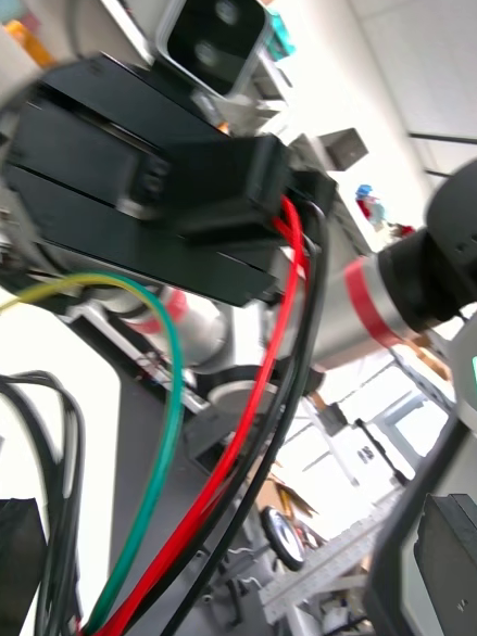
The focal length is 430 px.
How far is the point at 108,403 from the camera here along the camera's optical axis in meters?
0.857

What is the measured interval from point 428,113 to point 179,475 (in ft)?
9.172

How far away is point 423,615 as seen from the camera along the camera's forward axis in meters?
0.193

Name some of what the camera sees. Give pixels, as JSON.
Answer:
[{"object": "wires", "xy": [230, 450]}]

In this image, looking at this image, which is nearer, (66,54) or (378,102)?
(66,54)

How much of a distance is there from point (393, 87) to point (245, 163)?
330.5cm

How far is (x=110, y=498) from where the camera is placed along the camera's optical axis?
0.656 metres

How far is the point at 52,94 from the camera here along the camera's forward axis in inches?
5.19

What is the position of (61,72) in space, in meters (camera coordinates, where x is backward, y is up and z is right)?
(-0.131, 0.076, -0.055)

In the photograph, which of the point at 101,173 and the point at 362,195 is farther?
the point at 362,195

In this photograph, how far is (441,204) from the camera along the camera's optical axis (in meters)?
0.330

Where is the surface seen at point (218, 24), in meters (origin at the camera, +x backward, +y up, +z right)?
(-0.176, 0.122, -0.008)

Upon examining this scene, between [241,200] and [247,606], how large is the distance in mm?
2643

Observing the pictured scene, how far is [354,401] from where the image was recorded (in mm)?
3094

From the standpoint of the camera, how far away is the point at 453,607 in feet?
0.283

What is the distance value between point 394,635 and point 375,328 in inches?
9.05

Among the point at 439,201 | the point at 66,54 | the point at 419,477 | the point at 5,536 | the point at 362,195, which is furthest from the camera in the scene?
the point at 362,195

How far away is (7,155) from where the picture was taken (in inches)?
4.93
